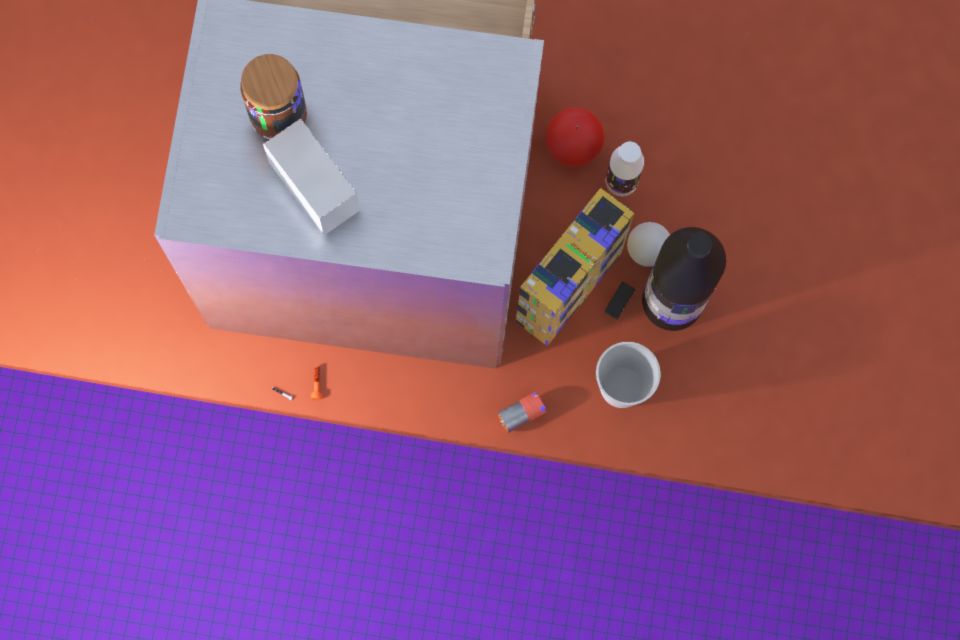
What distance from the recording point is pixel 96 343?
2662 millimetres

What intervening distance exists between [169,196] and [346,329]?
413 millimetres

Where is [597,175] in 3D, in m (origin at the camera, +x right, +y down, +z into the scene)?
(0.170, -0.209, 2.727)

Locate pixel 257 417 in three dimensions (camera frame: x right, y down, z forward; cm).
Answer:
(-38.8, 17.0, 328.1)

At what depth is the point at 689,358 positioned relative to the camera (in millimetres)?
2668

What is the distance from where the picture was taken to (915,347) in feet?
8.78

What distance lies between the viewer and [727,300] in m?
2.69

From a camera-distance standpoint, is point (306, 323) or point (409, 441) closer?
point (306, 323)

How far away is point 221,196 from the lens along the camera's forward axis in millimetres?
2212

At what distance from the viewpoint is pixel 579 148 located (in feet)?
8.74

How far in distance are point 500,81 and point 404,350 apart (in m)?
0.52

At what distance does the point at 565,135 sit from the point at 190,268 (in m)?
0.62

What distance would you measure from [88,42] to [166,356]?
48.9cm

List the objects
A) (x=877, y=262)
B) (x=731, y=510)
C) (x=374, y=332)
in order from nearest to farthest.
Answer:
(x=374, y=332)
(x=877, y=262)
(x=731, y=510)

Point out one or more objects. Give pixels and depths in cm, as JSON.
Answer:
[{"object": "block", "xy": [619, 300], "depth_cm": 267.2}, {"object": "bottle", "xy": [625, 169], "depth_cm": 261.6}]

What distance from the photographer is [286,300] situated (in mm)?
2423

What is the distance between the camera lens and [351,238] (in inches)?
86.72

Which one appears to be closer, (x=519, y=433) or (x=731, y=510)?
(x=519, y=433)
